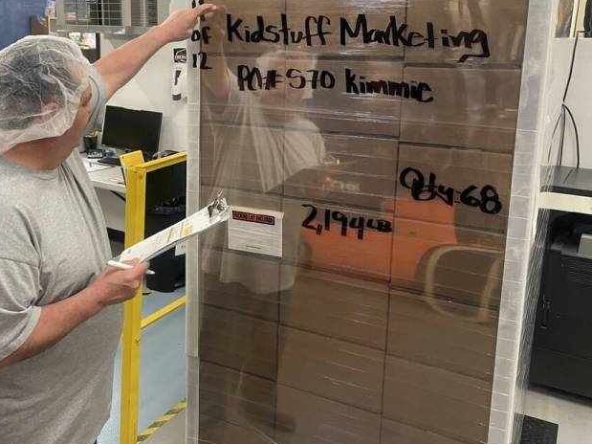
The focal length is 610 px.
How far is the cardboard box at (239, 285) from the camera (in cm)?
165.6
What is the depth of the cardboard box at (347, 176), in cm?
145.4
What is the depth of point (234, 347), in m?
1.689
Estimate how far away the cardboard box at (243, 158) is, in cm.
158.9
